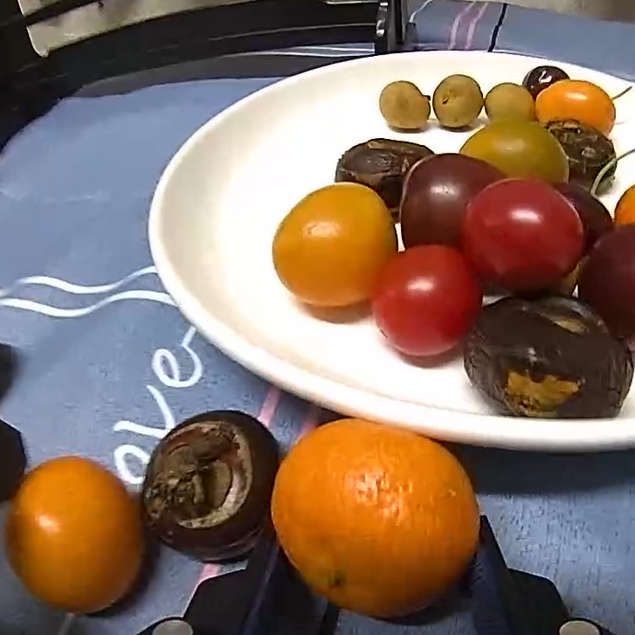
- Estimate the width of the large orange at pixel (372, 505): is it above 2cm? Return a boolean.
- True
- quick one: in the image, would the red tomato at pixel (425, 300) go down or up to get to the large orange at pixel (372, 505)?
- Down
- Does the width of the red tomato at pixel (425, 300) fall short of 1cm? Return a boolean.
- False
